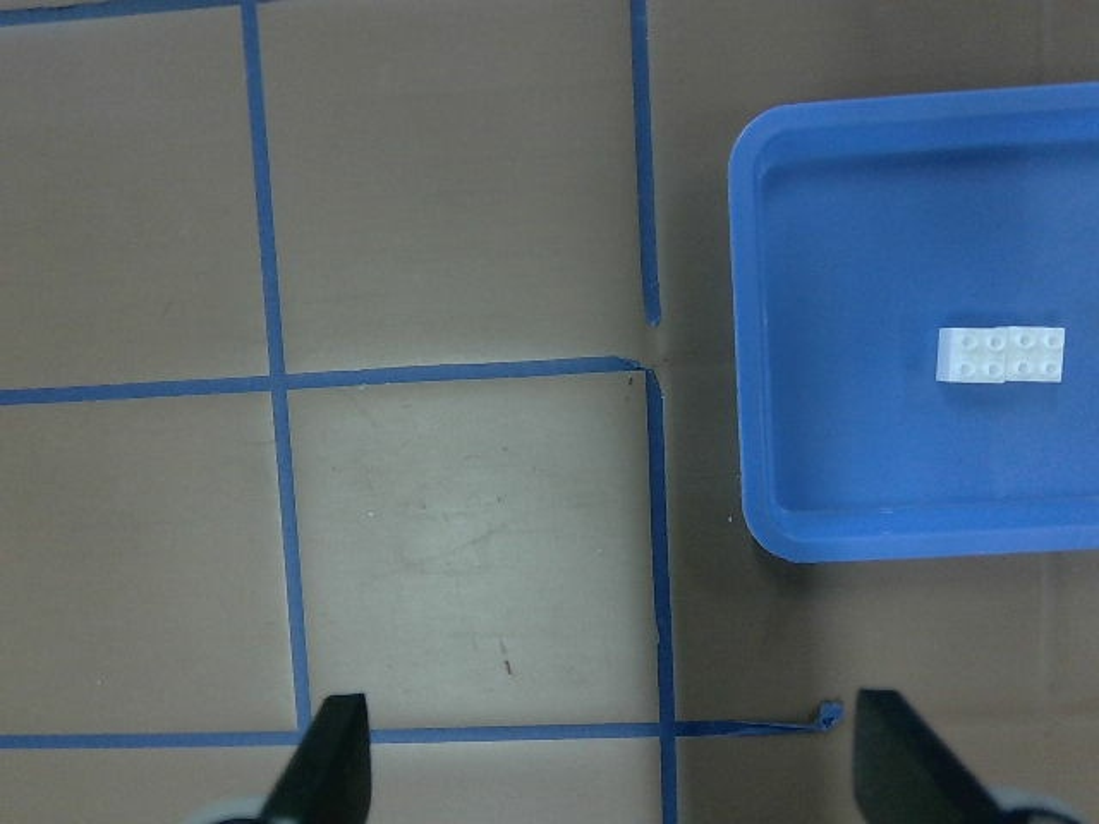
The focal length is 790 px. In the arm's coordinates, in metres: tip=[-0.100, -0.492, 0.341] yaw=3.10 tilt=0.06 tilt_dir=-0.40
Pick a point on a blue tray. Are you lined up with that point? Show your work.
Blue tray: at (895, 218)
Spot straight below the gripper: (606, 458)
Gap right in the picture ≈ 0.177 m
Gap up in the picture ≈ 0.147 m
Picture right, in the arm's axes = (cos(yaw), sin(yaw)) = (cos(3.10), sin(3.10)) = (-0.999, 0.042)
Picture up, in the arm's axes = (-sin(yaw), cos(yaw)) = (-0.042, -0.999)
Move = gap right × picture right + gap up × picture up = 0.177 × (-0.999, 0.042) + 0.147 × (-0.042, -0.999) = (-0.183, -0.139) m
Target = tip + move = (-0.100, -0.492) + (-0.183, -0.139) = (-0.283, -0.631) m
Length of the move = √((-0.183)² + (-0.139)²) = 0.230 m
Lined up (within 0.02 m)? 0.230 ≥ 0.02, so no
